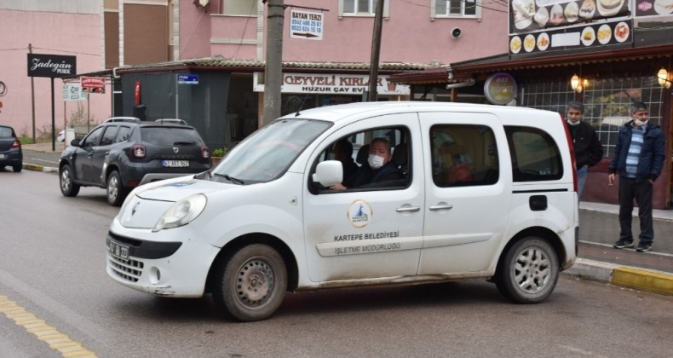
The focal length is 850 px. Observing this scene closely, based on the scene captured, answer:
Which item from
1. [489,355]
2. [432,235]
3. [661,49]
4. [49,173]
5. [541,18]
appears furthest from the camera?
[49,173]

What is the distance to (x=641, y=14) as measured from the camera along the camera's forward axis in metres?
14.8

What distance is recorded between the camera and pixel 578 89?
16.8 metres

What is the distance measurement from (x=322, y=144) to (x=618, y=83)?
10.9 metres

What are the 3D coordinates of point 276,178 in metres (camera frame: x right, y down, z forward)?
(-0.48, 0.00, 6.84)

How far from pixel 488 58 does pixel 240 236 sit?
1516cm

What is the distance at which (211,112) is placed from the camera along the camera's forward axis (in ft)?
94.3

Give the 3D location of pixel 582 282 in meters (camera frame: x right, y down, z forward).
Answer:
(2.69, 1.13, 9.30)

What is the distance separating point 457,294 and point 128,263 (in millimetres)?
3228

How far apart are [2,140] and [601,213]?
1845 centimetres

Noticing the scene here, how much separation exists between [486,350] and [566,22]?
11367 mm

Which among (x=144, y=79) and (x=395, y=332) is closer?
(x=395, y=332)

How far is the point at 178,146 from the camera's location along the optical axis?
51.5 feet

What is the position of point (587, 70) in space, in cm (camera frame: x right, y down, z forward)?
(495, -214, 1675)

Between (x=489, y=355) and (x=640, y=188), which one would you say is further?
(x=640, y=188)

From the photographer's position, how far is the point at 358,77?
29.0 m

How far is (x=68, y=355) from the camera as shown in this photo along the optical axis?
18.5 ft

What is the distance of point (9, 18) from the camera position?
5234 cm

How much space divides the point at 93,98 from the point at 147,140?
39.6 m

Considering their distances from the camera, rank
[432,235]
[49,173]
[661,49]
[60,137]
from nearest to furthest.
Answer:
[432,235] → [661,49] → [49,173] → [60,137]

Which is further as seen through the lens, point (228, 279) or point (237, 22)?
point (237, 22)

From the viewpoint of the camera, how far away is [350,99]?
30203 millimetres

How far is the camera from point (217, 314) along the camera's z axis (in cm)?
696
